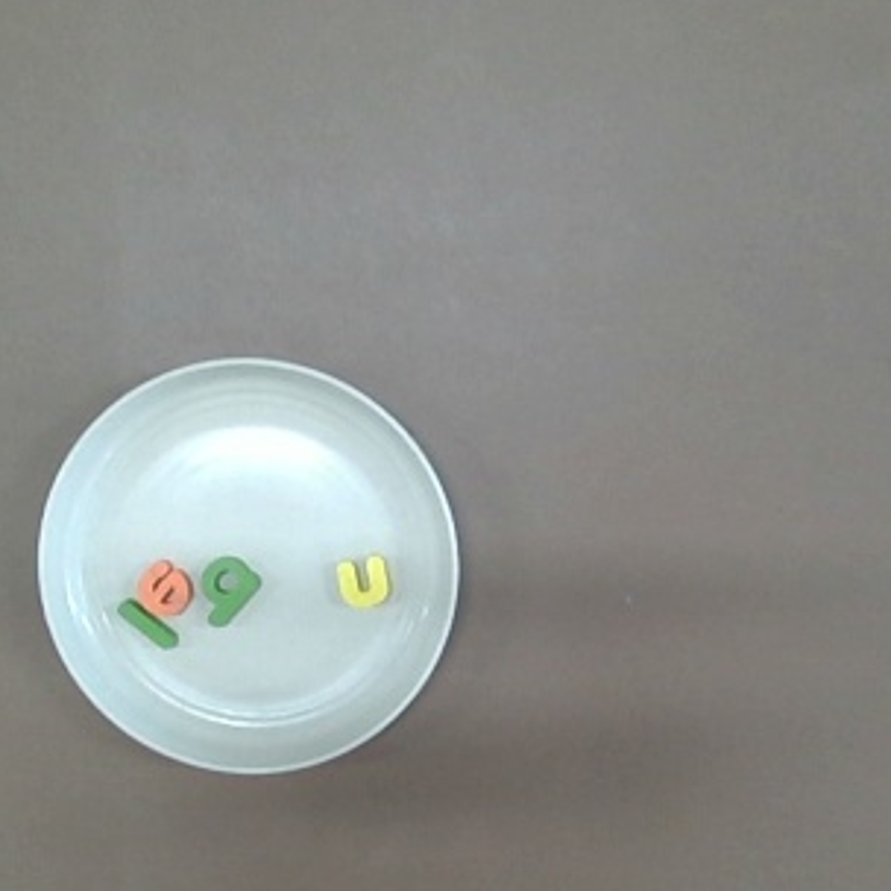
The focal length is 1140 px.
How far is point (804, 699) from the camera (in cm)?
56.5
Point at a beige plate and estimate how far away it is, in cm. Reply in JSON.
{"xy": [250, 452], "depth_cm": 54.4}
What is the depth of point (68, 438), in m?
0.547
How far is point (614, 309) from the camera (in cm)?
53.6
